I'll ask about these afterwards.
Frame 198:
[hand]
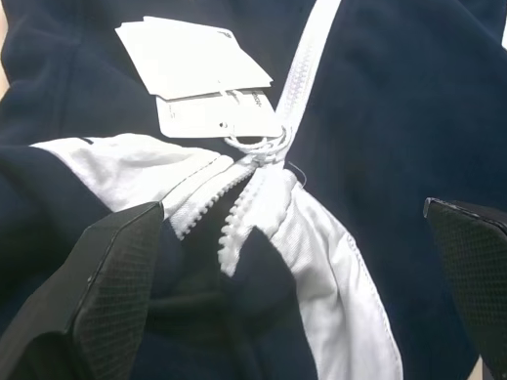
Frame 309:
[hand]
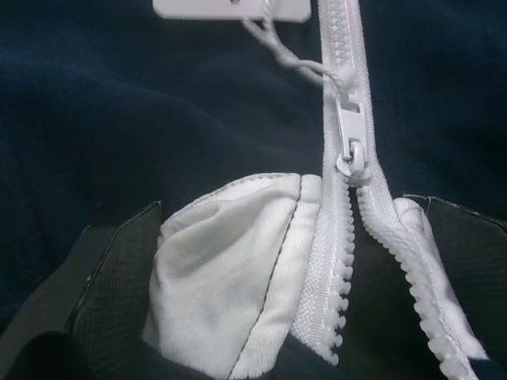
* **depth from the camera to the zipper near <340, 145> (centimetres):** 10
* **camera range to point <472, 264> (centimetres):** 8
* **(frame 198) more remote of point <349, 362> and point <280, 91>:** point <280, 91>
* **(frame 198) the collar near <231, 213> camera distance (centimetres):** 13
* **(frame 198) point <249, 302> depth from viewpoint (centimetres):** 12
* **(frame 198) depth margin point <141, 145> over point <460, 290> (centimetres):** 5
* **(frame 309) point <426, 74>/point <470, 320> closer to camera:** point <470, 320>
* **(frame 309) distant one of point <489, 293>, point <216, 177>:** point <216, 177>
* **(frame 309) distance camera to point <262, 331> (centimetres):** 8
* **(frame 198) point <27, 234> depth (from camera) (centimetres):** 11
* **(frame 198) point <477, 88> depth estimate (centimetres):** 19
